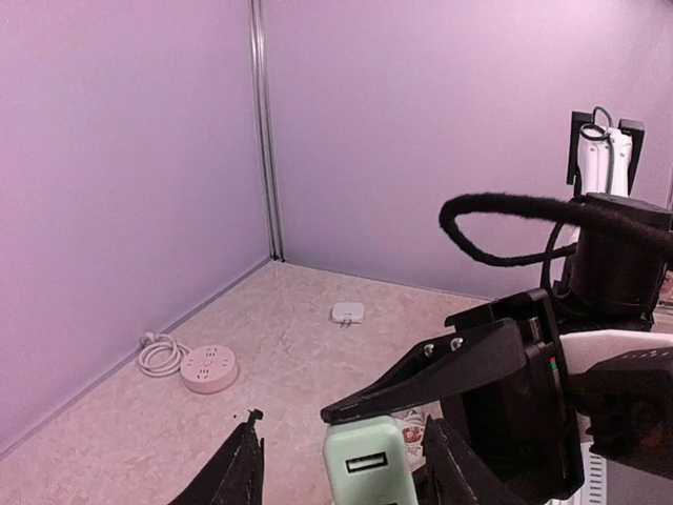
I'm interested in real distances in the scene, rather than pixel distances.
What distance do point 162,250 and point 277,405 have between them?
16.27 inches

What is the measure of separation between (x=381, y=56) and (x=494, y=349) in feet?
2.62

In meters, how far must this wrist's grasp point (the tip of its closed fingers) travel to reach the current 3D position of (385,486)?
0.03

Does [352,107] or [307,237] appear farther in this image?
[307,237]

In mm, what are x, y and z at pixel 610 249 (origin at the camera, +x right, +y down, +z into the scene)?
(128, -2, 142)

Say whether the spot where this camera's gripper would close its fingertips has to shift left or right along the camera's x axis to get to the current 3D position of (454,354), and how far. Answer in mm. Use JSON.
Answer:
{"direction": "right", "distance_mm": 42}

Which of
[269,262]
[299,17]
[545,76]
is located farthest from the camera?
[269,262]

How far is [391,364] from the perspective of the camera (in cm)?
62.8

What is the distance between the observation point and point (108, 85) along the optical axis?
1.772 ft

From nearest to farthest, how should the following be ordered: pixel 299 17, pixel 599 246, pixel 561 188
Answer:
pixel 599 246
pixel 561 188
pixel 299 17

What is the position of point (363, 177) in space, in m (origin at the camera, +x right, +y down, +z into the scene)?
(0.063, -0.187, 0.906)

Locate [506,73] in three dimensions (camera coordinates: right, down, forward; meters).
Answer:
(0.349, -0.372, 0.654)

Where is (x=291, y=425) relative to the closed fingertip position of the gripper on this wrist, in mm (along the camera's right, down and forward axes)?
(-70, 206, 417)

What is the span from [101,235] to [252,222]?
1.522 feet

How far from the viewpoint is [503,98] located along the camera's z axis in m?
0.68

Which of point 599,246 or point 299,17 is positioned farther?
point 299,17

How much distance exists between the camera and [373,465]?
0.10 m

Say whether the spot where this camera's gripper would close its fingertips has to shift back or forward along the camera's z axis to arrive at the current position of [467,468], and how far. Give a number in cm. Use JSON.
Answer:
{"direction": "back", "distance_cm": 2.9}

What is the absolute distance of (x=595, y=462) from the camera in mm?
376

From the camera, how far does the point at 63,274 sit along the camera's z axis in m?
0.53

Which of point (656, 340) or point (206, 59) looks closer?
point (656, 340)

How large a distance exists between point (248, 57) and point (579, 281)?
947 millimetres

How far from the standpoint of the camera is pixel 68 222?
52.5 centimetres

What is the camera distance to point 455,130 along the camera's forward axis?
75.6 cm

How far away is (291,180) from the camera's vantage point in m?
1.01

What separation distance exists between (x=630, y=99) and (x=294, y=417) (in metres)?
0.86

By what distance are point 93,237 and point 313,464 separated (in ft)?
1.75
